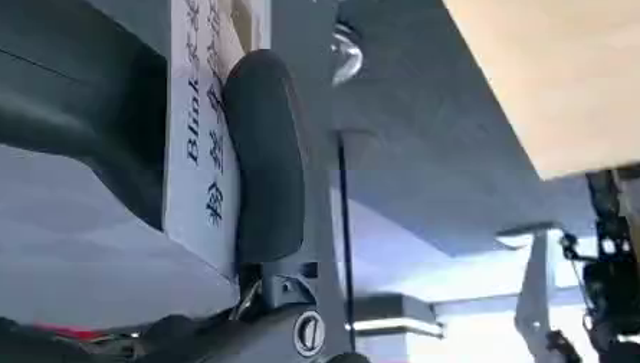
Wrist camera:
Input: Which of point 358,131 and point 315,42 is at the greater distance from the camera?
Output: point 358,131
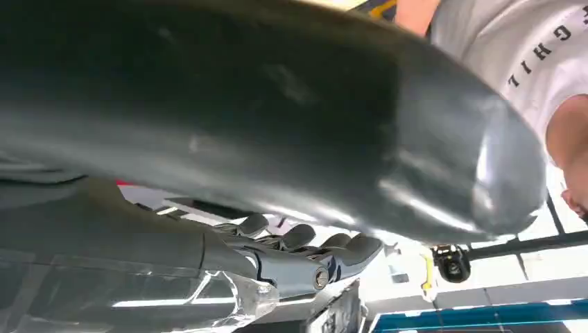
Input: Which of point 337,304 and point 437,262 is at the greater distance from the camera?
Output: point 337,304
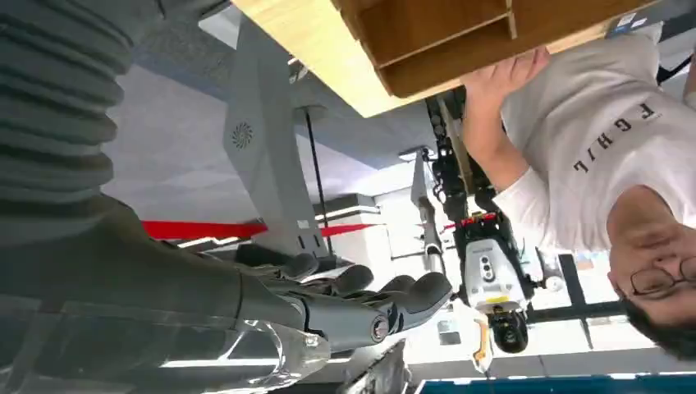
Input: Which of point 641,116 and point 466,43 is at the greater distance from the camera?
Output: point 641,116
